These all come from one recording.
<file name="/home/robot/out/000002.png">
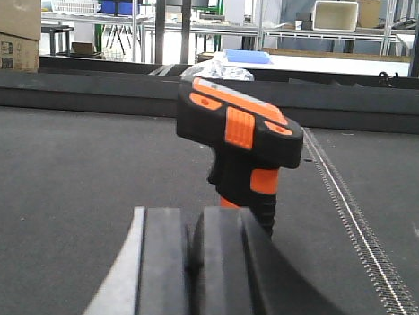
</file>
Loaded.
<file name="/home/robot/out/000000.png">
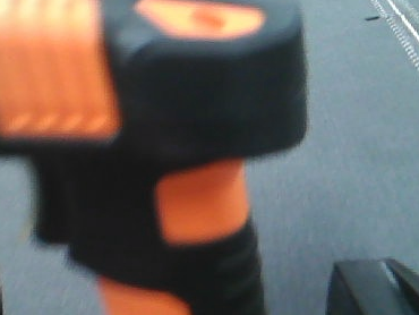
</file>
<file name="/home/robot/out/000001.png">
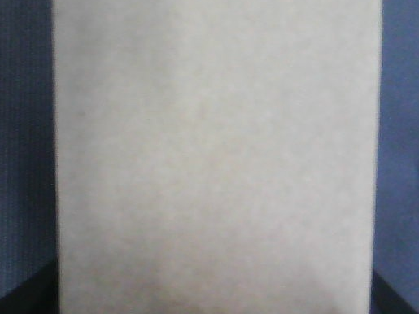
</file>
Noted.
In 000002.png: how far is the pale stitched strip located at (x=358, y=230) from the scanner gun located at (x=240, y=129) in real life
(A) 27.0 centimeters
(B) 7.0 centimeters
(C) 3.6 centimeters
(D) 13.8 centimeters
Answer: (A) 27.0 centimeters
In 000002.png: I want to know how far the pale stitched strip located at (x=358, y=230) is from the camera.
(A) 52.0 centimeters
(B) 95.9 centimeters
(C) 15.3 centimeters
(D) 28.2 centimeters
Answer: (A) 52.0 centimeters
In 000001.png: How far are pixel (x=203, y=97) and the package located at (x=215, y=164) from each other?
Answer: 1.2 centimeters
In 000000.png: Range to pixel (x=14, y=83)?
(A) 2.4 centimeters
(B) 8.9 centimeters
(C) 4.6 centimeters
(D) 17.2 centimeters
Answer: (B) 8.9 centimeters
